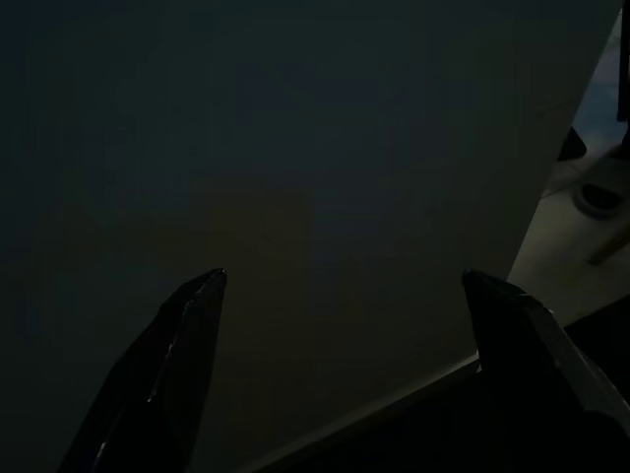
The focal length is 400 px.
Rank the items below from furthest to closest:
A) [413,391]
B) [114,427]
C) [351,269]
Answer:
[413,391], [351,269], [114,427]

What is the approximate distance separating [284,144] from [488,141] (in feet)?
0.55

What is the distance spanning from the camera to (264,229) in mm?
266

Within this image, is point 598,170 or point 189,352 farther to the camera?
point 598,170

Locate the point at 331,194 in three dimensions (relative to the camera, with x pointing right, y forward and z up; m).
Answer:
(0.009, 0.270, 0.030)

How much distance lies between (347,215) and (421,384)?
55.6 centimetres

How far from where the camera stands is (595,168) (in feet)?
3.22

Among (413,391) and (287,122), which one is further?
(413,391)

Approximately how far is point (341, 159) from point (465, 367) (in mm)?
632

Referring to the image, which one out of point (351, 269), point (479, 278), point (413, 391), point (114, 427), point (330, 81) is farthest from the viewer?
point (413, 391)

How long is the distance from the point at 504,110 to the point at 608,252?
75.5 centimetres

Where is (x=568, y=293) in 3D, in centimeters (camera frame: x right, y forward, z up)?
(55.5, 86.9, -12.0)

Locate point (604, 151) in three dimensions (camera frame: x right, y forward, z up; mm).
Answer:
(758, 1033, 232)

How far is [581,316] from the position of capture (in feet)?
2.75

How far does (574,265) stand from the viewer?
35.43 inches

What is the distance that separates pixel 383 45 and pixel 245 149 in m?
0.09

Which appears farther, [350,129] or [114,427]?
[350,129]

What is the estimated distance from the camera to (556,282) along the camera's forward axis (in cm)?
88.6

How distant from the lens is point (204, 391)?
8.9 cm

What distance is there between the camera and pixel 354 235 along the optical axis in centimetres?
31.2

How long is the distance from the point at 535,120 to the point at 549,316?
10.91 inches

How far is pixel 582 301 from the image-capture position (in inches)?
33.62

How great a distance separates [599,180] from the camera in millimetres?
944
